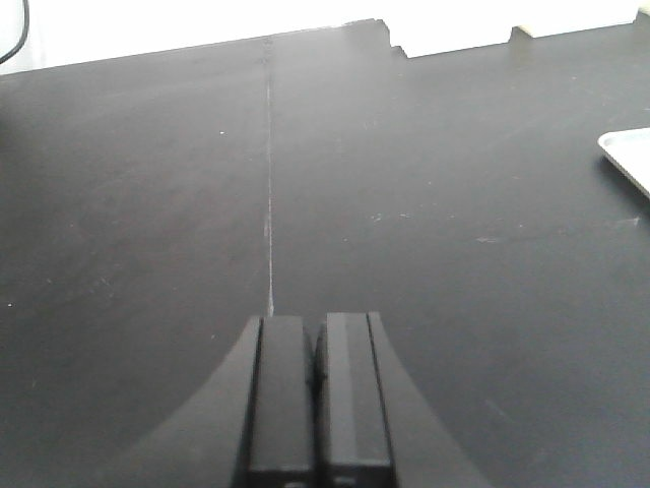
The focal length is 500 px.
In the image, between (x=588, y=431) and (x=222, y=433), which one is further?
(x=588, y=431)

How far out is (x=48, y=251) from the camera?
1.280ft

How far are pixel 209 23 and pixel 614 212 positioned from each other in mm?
664

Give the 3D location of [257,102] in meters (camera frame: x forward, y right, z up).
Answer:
(0.586, -0.066, 0.140)

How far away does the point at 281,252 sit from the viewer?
0.35 meters

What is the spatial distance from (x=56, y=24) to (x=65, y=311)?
62.5 cm

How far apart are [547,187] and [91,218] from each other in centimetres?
36.4

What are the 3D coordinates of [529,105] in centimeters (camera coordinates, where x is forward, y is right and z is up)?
(48.5, 20.8, 11.2)

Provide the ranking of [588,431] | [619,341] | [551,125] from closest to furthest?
[588,431] → [619,341] → [551,125]

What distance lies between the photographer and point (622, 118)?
1.452 feet

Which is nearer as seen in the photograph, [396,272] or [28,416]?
[28,416]

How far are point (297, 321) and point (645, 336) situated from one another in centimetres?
23.2

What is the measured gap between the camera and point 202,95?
0.63 meters

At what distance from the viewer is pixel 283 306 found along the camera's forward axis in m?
0.31

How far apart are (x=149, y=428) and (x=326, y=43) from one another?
610 mm

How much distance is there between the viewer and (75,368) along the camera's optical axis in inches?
11.42

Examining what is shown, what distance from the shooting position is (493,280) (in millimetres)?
305

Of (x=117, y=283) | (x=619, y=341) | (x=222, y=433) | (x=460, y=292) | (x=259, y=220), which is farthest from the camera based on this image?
(x=259, y=220)

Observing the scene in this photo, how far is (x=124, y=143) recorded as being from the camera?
21.15 inches

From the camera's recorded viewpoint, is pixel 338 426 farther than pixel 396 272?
No

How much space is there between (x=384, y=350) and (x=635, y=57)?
59.8 centimetres

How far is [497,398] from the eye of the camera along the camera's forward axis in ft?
0.79

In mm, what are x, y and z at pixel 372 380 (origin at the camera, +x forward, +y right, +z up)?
(90, 10, -29)
